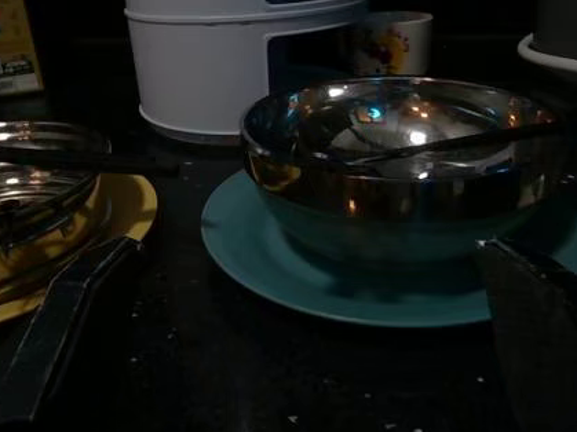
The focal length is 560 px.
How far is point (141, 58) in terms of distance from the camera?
0.505 meters

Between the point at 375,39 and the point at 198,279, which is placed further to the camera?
the point at 375,39

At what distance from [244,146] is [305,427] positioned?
5.69 inches

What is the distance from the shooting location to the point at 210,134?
488 millimetres

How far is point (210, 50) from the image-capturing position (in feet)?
1.497

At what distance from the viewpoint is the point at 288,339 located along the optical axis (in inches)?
10.26

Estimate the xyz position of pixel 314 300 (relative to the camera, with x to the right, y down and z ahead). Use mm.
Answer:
(13, 40, 271)

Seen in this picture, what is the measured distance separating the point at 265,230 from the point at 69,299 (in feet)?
0.855

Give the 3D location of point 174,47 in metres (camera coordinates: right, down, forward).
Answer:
(-0.097, -0.145, 0.468)

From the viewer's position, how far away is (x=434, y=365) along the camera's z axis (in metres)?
0.244

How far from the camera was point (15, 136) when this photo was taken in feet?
1.228

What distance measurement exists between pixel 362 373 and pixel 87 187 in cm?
18.4

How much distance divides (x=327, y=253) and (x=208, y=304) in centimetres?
6.7

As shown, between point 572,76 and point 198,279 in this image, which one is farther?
point 572,76

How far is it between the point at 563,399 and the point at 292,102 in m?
0.292

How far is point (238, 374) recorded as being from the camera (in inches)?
9.53

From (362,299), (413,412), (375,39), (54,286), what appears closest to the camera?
(54,286)

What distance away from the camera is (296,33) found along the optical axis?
457 millimetres

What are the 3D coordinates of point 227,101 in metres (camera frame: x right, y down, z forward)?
(-0.052, -0.100, 0.473)

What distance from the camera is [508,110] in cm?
32.2

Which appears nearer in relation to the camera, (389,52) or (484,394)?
(484,394)

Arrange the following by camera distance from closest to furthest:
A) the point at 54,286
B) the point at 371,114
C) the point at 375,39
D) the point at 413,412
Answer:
the point at 54,286 → the point at 413,412 → the point at 371,114 → the point at 375,39

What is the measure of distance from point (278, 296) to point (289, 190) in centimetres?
5.1
